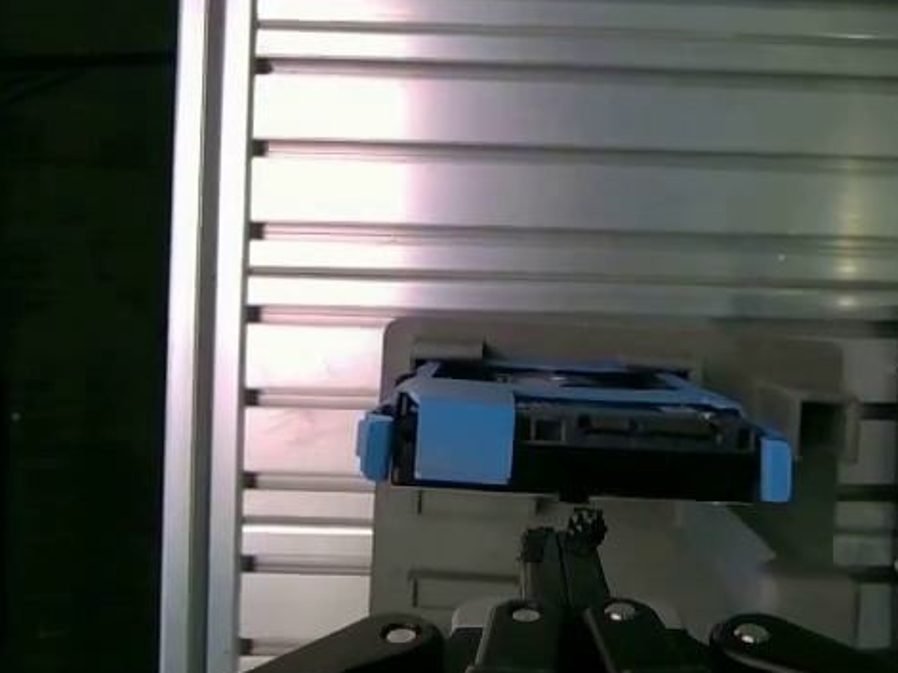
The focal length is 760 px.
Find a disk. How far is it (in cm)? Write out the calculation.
Pixel: (572, 441)
Endpoints: (363, 420), (788, 443)
Size in the image = sqrt((788 - 363)^2 + (443 - 420)^2) = 426 px
Real size ≈ 11.2 cm
Distance from the camera = focal length * real size / size in the image = 760 * 11.2 / 426 = 20.0 cm
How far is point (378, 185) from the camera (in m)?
0.360
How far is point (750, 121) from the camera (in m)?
0.362
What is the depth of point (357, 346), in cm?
35.8
